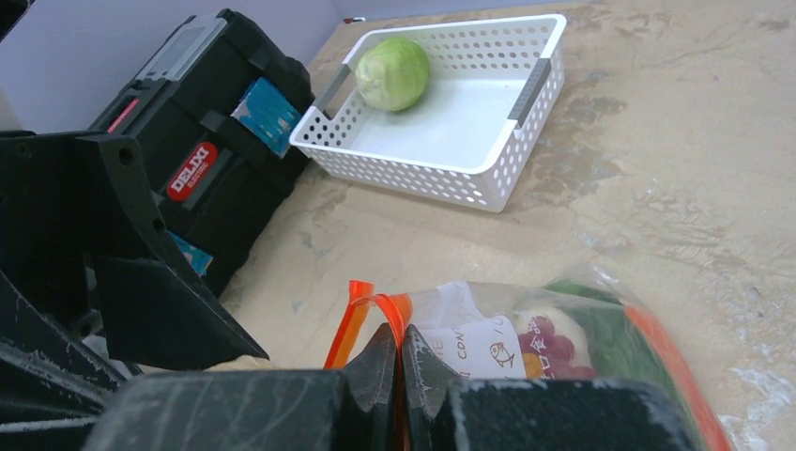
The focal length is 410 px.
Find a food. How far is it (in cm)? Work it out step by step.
Position in the image: (393, 68)
Edges: (361, 94), (426, 56)
Size in the image = √((426 − 361)² + (94 − 56)²) = 75 px
Real size ≈ 9.6 cm
Depth = focal length × real size ÷ size in the image = 410 × 9.6 ÷ 75 = 52.5 cm
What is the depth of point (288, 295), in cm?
50.4
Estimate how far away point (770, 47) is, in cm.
38.4
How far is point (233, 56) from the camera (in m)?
0.495
